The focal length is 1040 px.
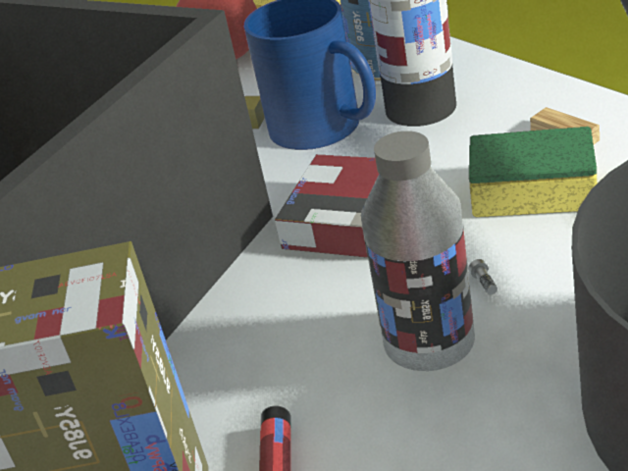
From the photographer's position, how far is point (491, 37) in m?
2.627

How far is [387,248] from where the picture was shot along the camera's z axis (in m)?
0.582

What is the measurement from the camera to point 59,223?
1.923ft

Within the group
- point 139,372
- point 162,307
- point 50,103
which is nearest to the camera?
point 139,372

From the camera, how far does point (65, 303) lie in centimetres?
47.1

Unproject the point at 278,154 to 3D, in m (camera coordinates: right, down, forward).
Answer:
(-0.030, -0.067, 0.860)

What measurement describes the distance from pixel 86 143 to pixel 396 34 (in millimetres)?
308

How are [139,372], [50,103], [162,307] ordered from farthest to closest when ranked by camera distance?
[50,103] > [162,307] > [139,372]

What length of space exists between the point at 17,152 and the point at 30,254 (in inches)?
13.06

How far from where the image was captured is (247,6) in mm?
976

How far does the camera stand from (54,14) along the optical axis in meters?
0.752

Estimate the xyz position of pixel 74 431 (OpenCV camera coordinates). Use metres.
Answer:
(-0.112, 0.092, 0.487)

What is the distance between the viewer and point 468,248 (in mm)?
719

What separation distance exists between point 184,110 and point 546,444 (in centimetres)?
30.3

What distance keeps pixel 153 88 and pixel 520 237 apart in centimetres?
26.9

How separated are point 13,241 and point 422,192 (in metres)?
0.222

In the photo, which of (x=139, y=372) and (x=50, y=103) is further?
(x=50, y=103)

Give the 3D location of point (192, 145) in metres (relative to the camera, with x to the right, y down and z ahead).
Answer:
(-0.080, -0.059, 0.685)

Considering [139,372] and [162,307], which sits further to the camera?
[162,307]

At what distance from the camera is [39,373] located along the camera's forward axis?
1.523 feet

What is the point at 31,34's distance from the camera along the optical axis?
0.778 meters

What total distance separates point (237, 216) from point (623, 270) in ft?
0.900
